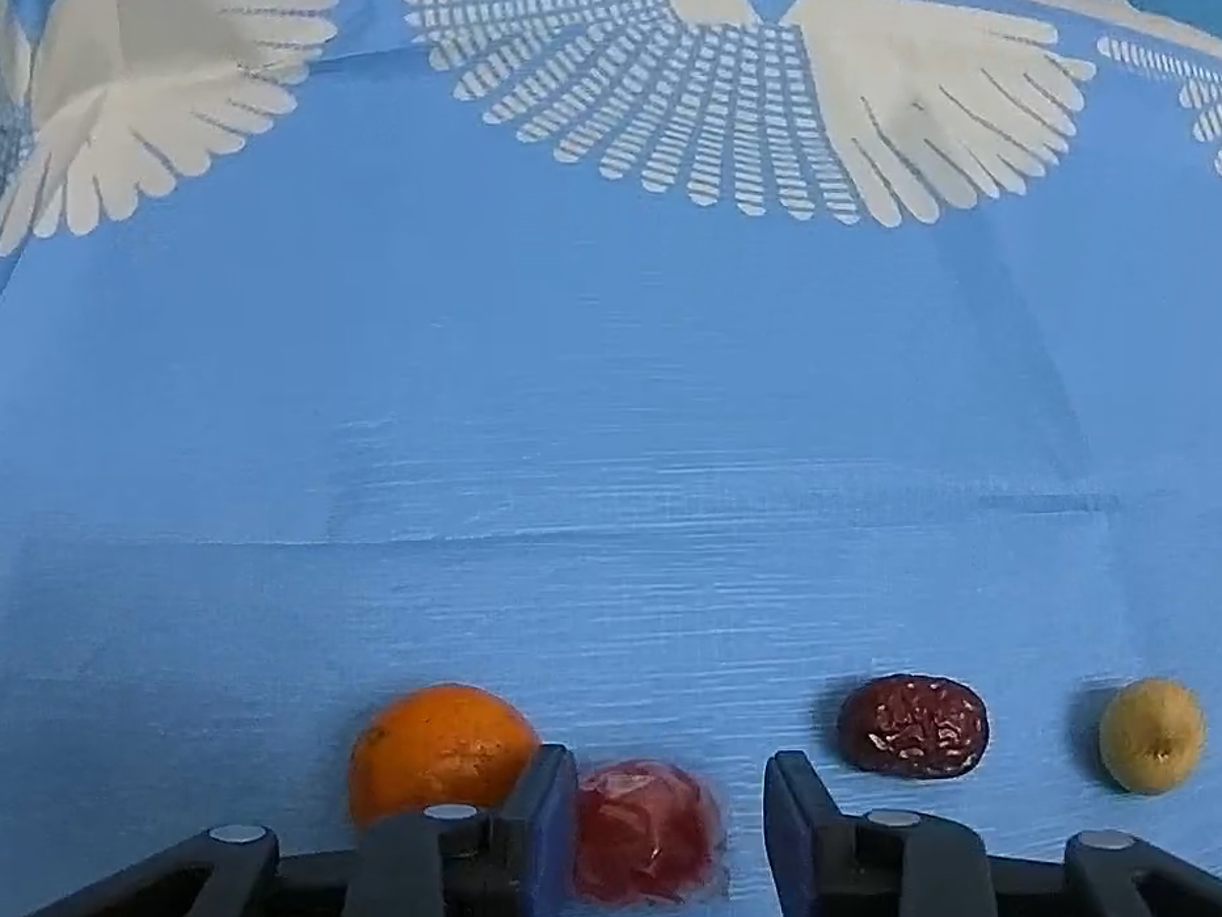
Any idea how wide the dark red date @ <904, 727> is? -> 2.2 centimetres
How far would I have to move to get from the orange fruit @ <445, 739> to the dark red date @ <904, 727> in a straight line? -> 9.3 centimetres
Please tell me the depth of the dark red date @ <904, 727> as seen from the camera. -> 19.5 centimetres
How far away from the viewer does the orange fruit @ <445, 739> sit? -> 16.4 centimetres
